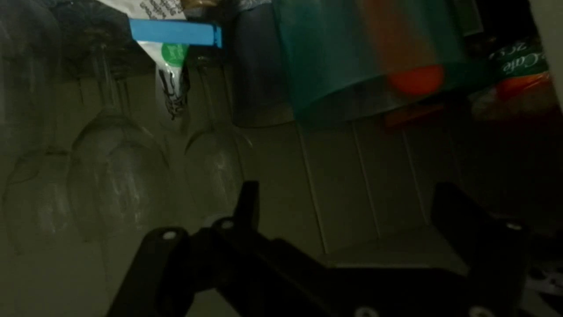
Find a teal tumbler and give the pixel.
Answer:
[330,61]

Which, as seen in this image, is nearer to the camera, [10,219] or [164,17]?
[164,17]

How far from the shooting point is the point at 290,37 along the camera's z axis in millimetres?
155

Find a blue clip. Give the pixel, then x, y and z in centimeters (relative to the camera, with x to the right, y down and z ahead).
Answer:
(175, 32), at (-6.7, -7.9, 20.0)

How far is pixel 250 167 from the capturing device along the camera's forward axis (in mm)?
394

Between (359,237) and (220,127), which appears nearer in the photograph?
(220,127)

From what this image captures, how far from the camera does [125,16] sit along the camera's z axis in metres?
0.273

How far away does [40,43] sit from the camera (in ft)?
0.661

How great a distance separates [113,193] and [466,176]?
1.544 feet

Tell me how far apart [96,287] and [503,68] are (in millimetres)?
439

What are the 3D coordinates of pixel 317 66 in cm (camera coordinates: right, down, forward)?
(1.5, -4.0, 14.0)

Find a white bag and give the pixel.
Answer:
(160,9)

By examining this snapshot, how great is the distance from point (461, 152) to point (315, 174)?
238mm

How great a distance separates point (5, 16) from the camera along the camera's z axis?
18.9 centimetres

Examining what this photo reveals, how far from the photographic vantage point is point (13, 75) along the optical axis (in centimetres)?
19.3

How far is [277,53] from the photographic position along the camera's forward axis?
0.952 feet

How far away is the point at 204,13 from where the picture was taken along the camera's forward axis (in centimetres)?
20.1

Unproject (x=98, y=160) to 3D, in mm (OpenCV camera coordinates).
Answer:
(-142, 1, 248)

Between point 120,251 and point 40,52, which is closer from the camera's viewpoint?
point 40,52

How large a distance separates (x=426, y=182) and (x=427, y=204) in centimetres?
3.0
